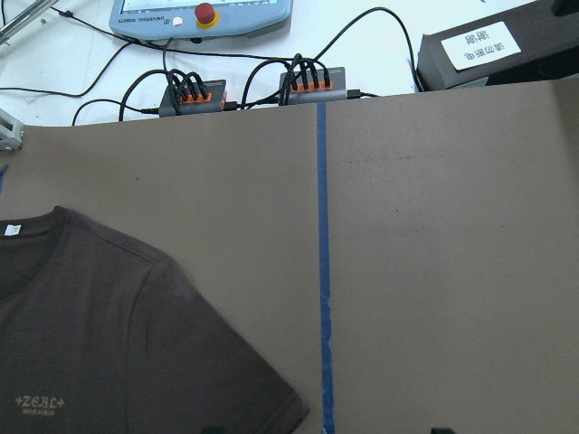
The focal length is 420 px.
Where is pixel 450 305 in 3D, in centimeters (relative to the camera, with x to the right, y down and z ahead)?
(14.4, 8.0, 37.5)

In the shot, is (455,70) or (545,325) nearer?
(545,325)

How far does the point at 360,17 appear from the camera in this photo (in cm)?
62.4

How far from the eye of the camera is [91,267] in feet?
1.473

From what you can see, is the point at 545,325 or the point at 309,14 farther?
the point at 309,14

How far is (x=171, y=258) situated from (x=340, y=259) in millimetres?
176

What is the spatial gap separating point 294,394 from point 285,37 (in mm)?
508

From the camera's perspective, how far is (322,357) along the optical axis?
380 millimetres

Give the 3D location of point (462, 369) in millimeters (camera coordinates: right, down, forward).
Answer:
(147, 131, 357)

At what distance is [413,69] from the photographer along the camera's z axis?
1.886 ft

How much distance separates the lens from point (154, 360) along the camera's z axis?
40.5cm

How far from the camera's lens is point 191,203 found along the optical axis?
45.3 centimetres

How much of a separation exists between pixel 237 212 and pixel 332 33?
0.349m

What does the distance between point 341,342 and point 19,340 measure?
1.098ft

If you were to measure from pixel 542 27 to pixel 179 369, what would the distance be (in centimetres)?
54.9

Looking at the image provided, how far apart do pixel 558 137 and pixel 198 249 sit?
0.375 m

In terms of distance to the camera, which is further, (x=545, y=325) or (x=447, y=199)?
(x=447, y=199)

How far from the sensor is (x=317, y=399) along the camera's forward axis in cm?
37.0

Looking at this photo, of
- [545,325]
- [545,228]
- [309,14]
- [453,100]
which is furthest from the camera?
[309,14]

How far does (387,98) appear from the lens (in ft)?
1.489

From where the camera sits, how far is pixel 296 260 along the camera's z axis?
16.26 inches

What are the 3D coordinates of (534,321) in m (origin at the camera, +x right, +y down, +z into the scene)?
(0.210, 0.091, 0.360)

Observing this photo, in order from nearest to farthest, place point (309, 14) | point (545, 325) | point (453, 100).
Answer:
point (545, 325) < point (453, 100) < point (309, 14)
